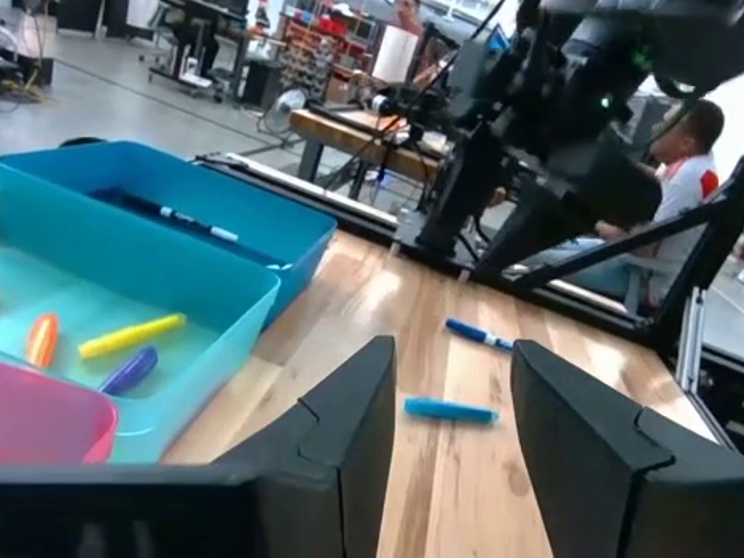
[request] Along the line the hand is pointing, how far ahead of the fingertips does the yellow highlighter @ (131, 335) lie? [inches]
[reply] 9.0
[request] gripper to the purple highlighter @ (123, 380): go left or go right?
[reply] left
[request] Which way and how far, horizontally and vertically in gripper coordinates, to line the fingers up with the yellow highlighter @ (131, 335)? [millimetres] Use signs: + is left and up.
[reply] [212, -107]
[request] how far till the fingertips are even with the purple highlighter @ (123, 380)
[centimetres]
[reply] 18.3
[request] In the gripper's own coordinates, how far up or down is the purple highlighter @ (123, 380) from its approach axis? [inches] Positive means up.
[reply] -4.6
